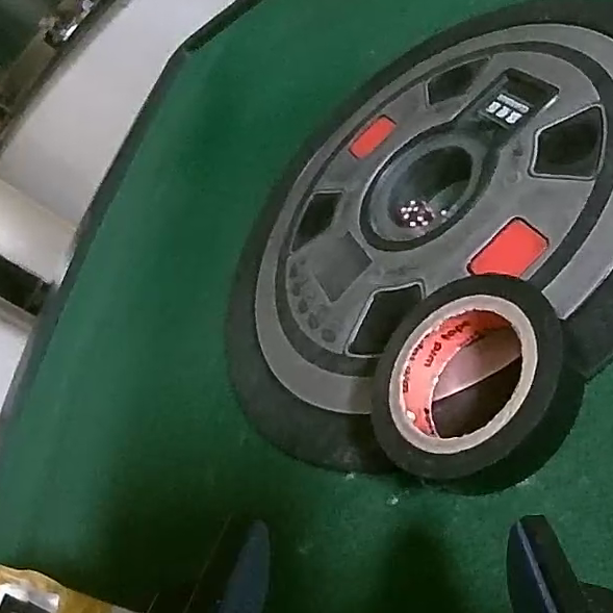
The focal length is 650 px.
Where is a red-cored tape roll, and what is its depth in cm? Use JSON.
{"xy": [458, 346], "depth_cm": 19.0}
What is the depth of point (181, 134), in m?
0.502
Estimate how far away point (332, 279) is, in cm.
25.9
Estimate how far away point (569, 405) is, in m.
0.162
